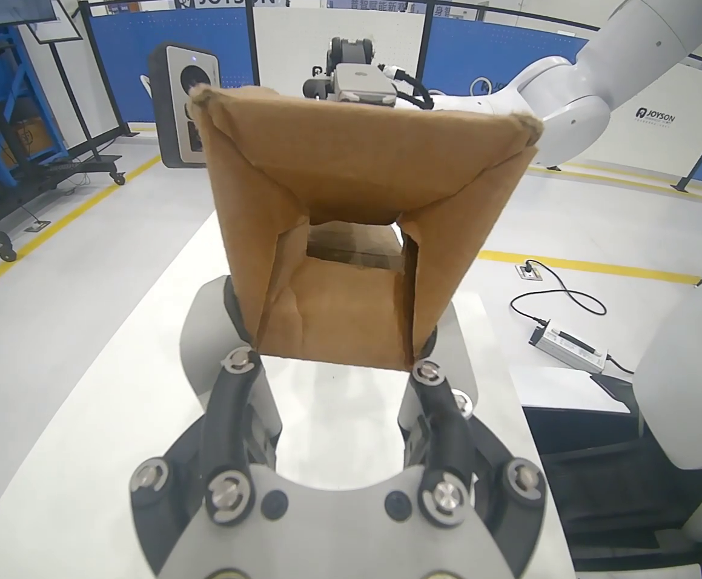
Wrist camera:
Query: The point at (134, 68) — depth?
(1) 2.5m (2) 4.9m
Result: (1)
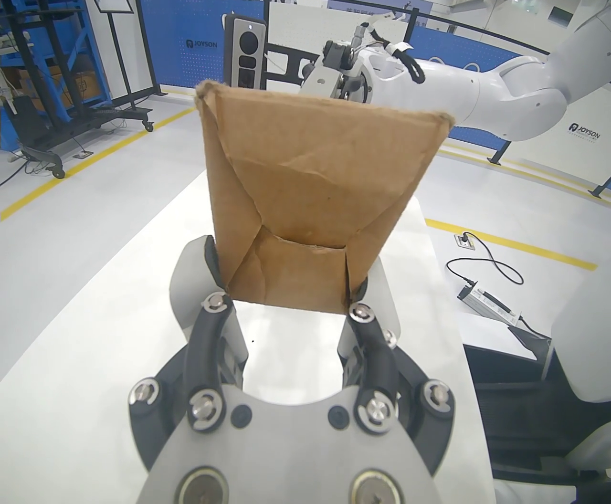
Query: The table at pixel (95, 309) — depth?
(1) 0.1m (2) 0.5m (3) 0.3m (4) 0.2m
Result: (3)
